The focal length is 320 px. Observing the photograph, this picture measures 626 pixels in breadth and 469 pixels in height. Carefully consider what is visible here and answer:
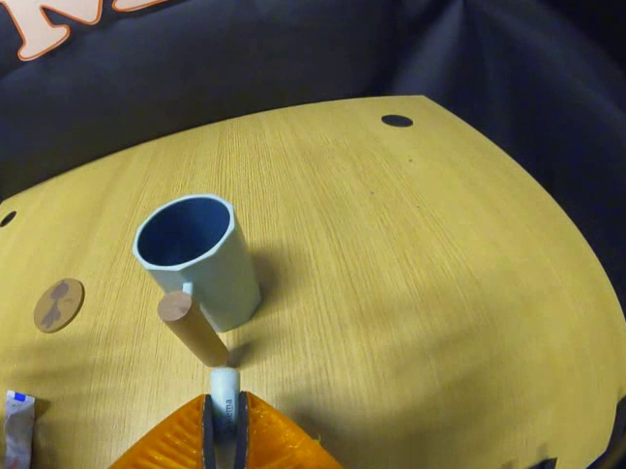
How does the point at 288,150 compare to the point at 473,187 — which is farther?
the point at 288,150

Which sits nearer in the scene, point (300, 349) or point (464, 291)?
point (300, 349)

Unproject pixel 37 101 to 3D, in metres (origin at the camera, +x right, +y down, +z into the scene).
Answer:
(-0.524, -0.354, 0.396)

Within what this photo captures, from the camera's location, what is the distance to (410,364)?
0.21 metres

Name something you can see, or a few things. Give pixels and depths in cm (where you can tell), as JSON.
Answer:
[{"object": "white toothbrush", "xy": [224, 387], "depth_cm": 12.2}, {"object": "pale blue cup", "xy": [197, 258]}, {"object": "tube", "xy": [17, 445], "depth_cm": 11.8}]

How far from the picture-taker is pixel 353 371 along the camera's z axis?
0.21 m

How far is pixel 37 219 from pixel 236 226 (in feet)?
1.70

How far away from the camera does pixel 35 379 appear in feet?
0.64

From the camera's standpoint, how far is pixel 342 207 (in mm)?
354

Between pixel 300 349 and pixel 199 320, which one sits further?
pixel 300 349

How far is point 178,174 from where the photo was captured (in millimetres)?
454

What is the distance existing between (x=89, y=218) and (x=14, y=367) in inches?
11.55

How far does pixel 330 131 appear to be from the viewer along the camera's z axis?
0.50 meters

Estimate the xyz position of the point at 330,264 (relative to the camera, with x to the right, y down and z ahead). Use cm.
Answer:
(1.7, 3.1, 29.3)

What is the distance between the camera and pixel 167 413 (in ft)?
0.62

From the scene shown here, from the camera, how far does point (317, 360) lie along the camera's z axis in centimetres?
22.3

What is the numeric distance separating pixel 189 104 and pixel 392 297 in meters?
0.55

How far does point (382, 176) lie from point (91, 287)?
0.39 metres
